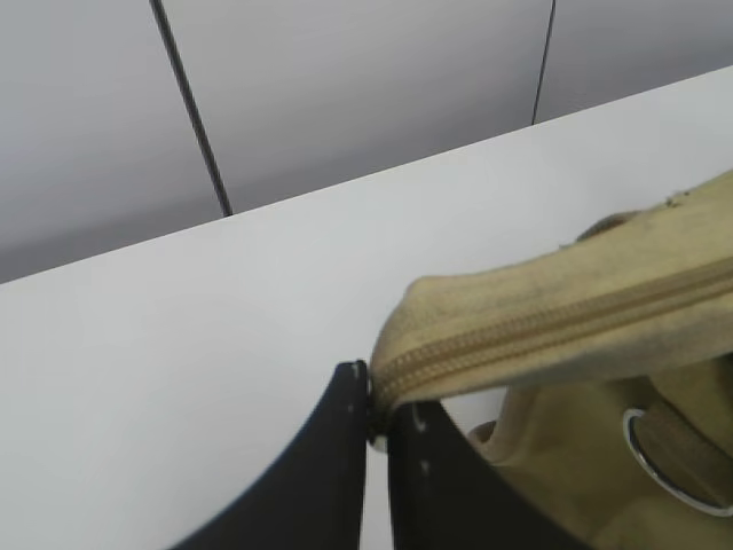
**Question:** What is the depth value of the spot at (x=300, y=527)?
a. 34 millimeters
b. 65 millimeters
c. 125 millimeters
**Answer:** b

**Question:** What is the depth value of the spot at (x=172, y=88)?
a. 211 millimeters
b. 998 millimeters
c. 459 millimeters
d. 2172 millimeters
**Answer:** c

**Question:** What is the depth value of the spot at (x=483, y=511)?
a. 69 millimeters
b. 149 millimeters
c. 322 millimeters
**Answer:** a

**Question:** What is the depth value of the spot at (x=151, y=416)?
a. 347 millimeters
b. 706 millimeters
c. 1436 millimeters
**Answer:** a

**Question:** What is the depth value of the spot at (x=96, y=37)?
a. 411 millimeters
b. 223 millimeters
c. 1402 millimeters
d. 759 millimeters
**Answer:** a

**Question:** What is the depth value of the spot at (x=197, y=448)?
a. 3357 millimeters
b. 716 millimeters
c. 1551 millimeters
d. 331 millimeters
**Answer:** d

